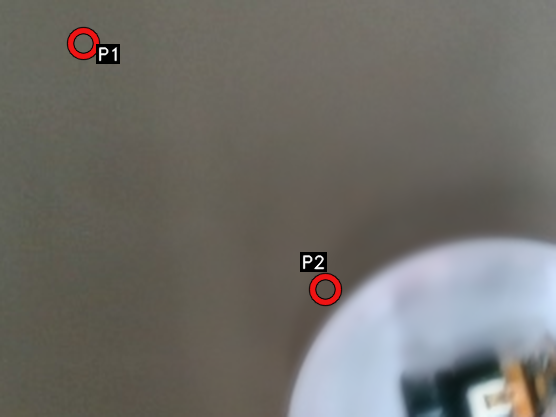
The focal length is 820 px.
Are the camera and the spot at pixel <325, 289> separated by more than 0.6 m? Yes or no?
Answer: no
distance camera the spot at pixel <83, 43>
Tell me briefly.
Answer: Approximately 0.393 m.
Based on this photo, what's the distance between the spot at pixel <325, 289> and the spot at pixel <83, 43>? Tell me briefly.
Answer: Approximately 0.153 m.
